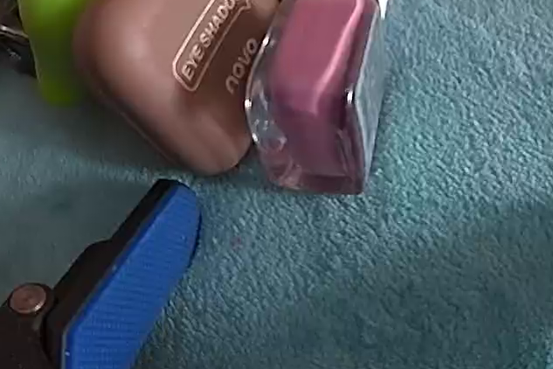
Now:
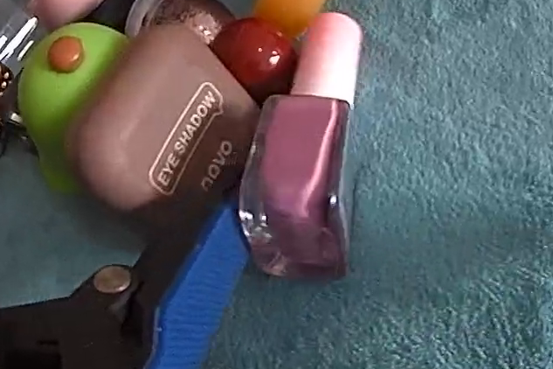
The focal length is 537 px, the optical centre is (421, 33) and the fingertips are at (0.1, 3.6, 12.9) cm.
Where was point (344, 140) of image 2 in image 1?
[369, 35]
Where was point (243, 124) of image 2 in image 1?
[266, 22]
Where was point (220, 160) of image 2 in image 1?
[245, 59]
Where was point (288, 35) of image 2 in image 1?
out of view
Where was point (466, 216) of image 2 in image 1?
[509, 122]
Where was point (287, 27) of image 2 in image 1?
out of view
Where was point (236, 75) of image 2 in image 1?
out of view
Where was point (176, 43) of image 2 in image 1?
out of view
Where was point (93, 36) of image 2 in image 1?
out of view
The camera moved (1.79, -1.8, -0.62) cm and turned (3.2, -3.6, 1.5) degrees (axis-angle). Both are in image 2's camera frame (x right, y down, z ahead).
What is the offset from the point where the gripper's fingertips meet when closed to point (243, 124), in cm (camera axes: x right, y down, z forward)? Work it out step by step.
Match in image 1: (266, 22)
Lens distortion: small
Corrected for the turn = (266, 22) rotated by (-3.2, 3.6, -1.5) degrees = (302, 56)
Parallax in y = 56 - 124 = -68 px
Pixels from centre = 56 - 33 = 23 px
Depth = (focal length * move down - pixels from centre * move ahead) / parallax = (537 * (-1.8) - 23 * (-0.62)) / (-68) = (-966.6 - (-14.26)) / (-68) = -952.34 / (-68) = 14.0 cm
Right of the camera: about -4.9 cm
Down from the camera: about 2.5 cm
Offset = (right, down, depth) - fingertips = (-4.9, 2.5, 14.0) - (0.1, 3.6, 12.9) = (-5.0, -1.1, 1.1) cm
If I closed now, would that point be between the fingertips? maybe
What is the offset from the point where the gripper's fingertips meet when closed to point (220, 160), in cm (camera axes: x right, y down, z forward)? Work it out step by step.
Match in image 1: (245, 59)
Lens distortion: too large to triangulate
Estimated depth: about 12.2 cm
Right of the camera: about -4.9 cm
Down from the camera: about 3.1 cm
Offset = (right, down, depth) - fingertips = (-4.9, 3.1, 12.2) - (0.1, 3.6, 12.9) = (-5.0, -0.5, -0.7) cm
If I closed now, would that point be between the fingertips? no
